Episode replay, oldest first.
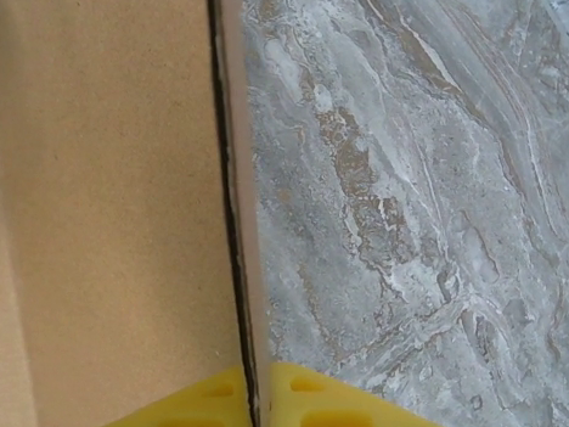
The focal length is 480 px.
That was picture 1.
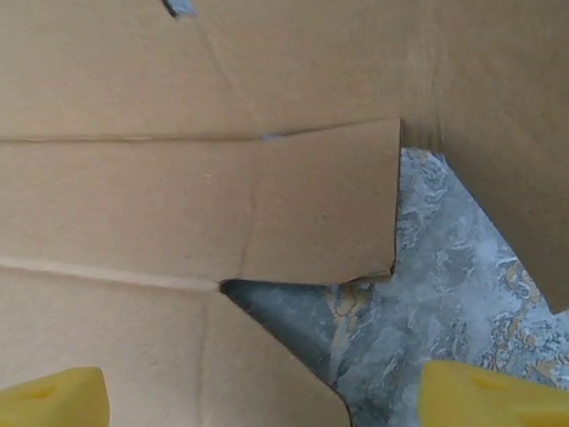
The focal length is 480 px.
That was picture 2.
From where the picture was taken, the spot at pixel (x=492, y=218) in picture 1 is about 14.6 inches away.
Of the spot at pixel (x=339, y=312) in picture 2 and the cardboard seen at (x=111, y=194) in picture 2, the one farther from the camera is the cardboard seen at (x=111, y=194) in picture 2.
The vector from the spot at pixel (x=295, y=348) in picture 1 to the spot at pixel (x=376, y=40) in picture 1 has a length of 8.0 inches.
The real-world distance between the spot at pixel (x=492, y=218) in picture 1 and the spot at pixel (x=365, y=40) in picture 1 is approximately 6.7 inches.
